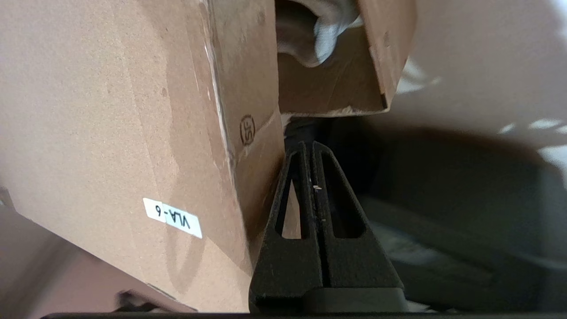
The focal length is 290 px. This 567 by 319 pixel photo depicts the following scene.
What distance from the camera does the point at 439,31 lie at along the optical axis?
0.282 m

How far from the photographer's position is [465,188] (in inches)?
12.47

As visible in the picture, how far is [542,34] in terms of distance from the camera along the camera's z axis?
0.246m

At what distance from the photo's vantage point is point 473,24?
26.2 centimetres

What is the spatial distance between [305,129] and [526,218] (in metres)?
0.259

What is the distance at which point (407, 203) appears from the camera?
12.47 inches

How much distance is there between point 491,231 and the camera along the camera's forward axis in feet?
0.916

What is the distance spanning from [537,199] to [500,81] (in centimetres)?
13.6

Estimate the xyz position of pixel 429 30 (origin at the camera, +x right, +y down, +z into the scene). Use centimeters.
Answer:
(14.6, -13.1, 28.5)

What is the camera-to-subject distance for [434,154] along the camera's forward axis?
13.87 inches

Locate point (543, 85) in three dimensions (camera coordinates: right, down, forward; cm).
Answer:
(25.8, -7.5, 28.1)

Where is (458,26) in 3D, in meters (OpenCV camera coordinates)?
(0.166, -0.128, 0.270)

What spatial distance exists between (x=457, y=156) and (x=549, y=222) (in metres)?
0.109

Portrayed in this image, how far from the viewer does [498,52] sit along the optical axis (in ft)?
0.900

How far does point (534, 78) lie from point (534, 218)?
0.467ft

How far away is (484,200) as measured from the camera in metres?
0.304
